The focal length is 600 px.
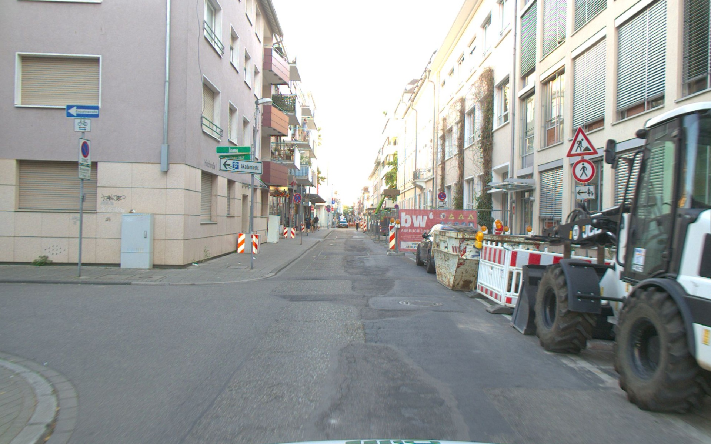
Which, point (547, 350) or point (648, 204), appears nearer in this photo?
point (648, 204)

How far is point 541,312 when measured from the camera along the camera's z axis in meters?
7.46

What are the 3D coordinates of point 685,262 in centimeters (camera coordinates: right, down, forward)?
(272, 35, 502)

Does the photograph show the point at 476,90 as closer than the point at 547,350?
No

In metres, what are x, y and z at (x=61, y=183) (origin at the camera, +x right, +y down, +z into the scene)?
(-8.32, -0.92, 16.60)

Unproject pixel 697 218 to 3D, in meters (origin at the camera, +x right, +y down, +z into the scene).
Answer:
(2.78, 0.00, 4.96)

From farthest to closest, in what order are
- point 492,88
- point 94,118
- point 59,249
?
point 492,88, point 59,249, point 94,118

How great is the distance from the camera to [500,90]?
2921 centimetres

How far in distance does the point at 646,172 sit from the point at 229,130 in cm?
1829

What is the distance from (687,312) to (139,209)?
14.6 m

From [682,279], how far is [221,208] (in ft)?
58.8

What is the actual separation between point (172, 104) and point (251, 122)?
11.0 meters

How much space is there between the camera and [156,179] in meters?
16.5

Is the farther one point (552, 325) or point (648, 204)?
point (552, 325)

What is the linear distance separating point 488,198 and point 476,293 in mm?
17892

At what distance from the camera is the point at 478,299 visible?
37.8 feet

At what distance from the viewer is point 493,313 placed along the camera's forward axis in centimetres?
982

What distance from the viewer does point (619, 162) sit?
20.7 ft

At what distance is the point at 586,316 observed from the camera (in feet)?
22.1

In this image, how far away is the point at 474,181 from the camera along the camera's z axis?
33637 mm

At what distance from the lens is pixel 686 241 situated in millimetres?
4995

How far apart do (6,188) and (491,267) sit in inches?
522

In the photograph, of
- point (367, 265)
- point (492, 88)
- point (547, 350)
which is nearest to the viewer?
point (547, 350)
